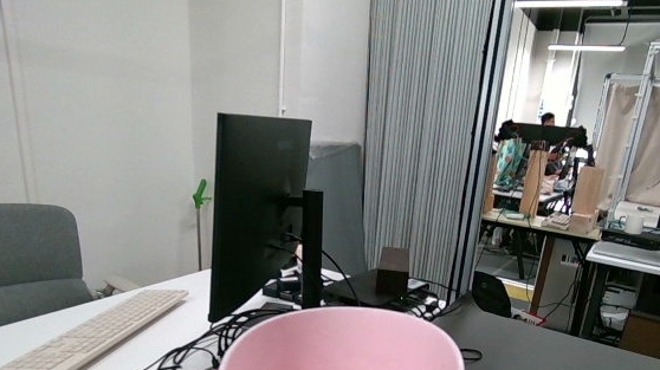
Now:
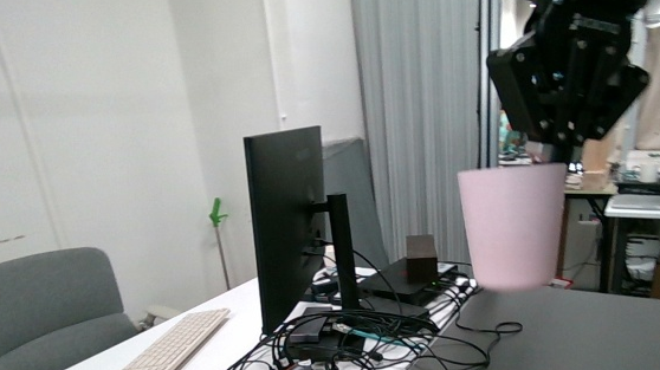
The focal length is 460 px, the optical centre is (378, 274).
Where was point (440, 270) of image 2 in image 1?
[410, 286]
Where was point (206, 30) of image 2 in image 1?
[220, 9]
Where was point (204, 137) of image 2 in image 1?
[200, 116]
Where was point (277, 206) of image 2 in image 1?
[245, 191]
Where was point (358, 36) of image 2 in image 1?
[372, 43]
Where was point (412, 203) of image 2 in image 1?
[399, 217]
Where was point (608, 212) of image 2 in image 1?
[589, 256]
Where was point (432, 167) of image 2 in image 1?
[424, 184]
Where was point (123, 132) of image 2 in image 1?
[117, 97]
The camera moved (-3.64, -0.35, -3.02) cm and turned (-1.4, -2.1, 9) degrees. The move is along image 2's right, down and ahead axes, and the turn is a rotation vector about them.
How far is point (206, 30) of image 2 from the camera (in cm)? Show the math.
In image 1: (220, 9)
Lens distortion: small
Without the rotation = (220, 9) rotated by (1.4, 2.1, -9) degrees = (196, 24)
Parallax in x = 196 − 206 = -10 px
Pixels from centre = 196 − 378 = -182 px
Depth = (focal length × move right − pixels from centre × move ahead) ÷ parallax = (460 × (-3.64) − (-182) × (-3.02)) ÷ (-10) = (-1674.4 − 549.64) ÷ (-10) = -2224.04 ÷ (-10) = 222.4 cm
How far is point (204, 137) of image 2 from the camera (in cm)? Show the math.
In image 1: (200, 116)
Lens distortion: small
Without the rotation = (200, 116) rotated by (1.4, 2.1, -9) degrees = (195, 134)
Parallax in x = 195 − 204 = -9 px, too small to triangulate
Depth ≈ 246.3 cm
